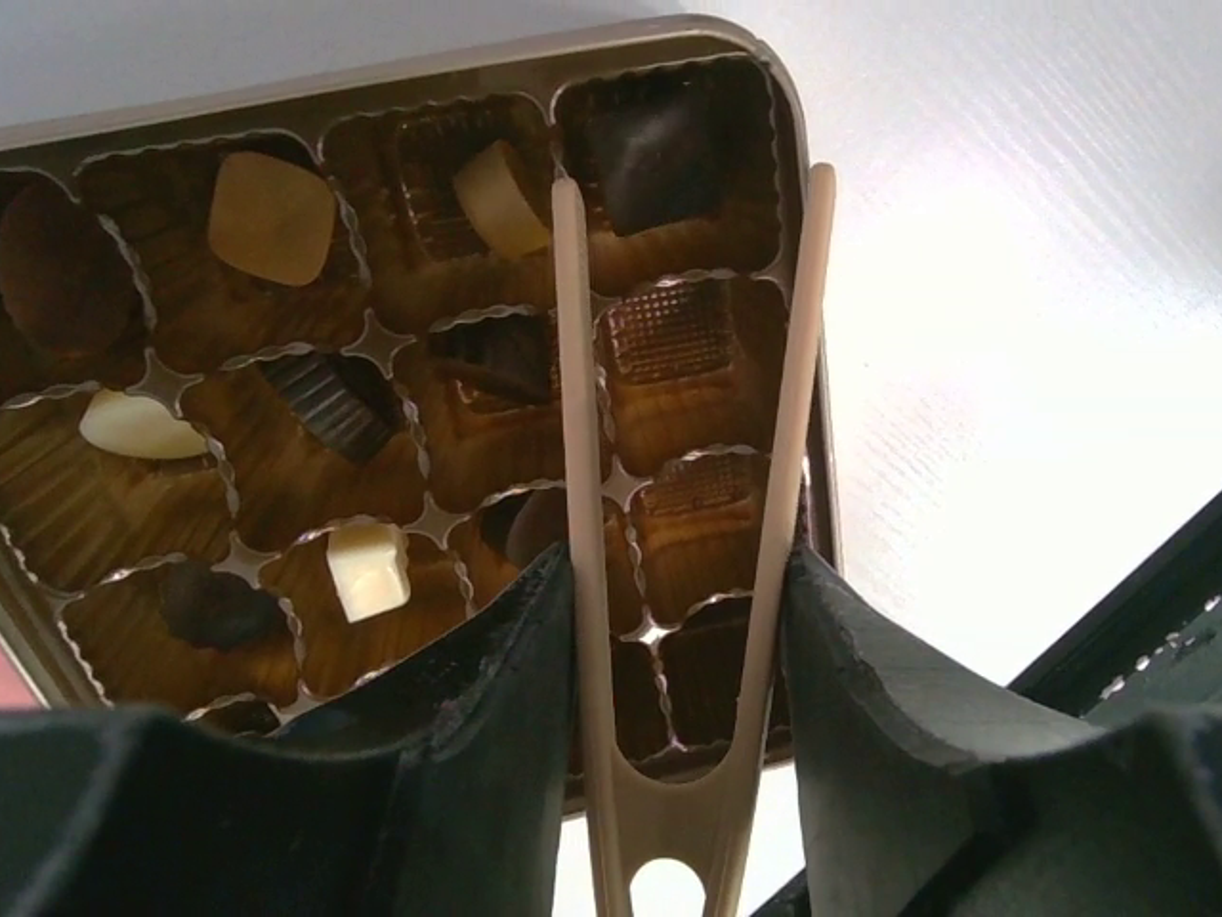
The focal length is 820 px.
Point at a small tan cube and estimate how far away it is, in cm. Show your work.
Location: (272, 220)
Endpoints: (255, 276), (287, 162)
Span in pixels = sqrt((287 - 255)**2 + (276 - 162)**2) = 118 px
Actual span ~ 2.6 cm
Distance = focal length * actual span / span in pixels = 820 * 2.6 / 118 = 18.1 cm
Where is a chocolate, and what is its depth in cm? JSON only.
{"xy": [63, 277], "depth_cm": 16.6}
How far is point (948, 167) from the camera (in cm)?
21.9
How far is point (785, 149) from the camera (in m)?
0.16
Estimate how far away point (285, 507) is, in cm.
18.9
